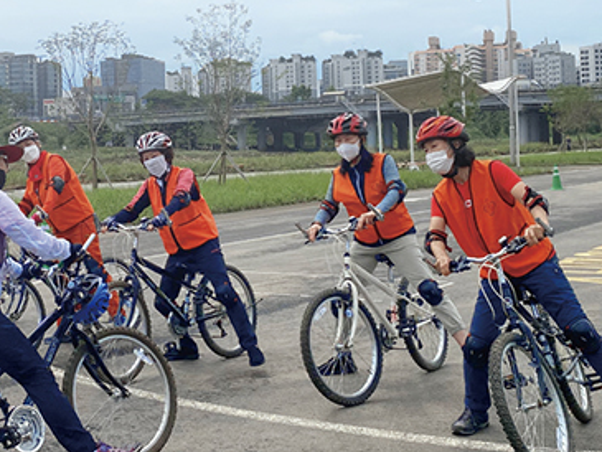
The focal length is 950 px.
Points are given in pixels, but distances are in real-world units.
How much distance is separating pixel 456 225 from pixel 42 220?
13.1 feet

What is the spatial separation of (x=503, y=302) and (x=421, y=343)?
86.6 inches

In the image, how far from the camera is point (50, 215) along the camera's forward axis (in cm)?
812

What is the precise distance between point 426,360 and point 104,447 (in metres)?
3.37

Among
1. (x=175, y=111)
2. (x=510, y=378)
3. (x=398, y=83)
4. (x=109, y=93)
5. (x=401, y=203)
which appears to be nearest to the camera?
(x=510, y=378)

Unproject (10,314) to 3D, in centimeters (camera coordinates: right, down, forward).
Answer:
(-264, 81, 845)

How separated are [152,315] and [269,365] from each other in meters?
2.31

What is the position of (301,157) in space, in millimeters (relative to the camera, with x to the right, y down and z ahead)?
(-54, -4530, 63815)

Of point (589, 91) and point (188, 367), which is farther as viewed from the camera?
point (589, 91)

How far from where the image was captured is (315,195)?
28722 millimetres

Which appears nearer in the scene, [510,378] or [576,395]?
[510,378]

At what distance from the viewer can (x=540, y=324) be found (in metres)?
5.53

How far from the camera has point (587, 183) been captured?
32.2 m

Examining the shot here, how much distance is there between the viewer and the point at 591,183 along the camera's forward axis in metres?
32.1

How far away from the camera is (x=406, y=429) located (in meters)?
6.06

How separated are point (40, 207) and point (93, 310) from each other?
3.56m

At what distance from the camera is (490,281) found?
5512 mm

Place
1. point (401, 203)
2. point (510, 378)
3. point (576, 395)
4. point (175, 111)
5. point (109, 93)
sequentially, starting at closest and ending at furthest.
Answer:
point (510, 378) → point (576, 395) → point (401, 203) → point (109, 93) → point (175, 111)

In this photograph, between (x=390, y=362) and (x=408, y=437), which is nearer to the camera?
(x=408, y=437)

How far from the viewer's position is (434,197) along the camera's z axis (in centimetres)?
606

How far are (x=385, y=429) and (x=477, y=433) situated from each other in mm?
541

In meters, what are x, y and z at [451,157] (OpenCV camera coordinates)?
(0.85, -0.39, 5.68)

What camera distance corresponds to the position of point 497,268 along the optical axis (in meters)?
5.49
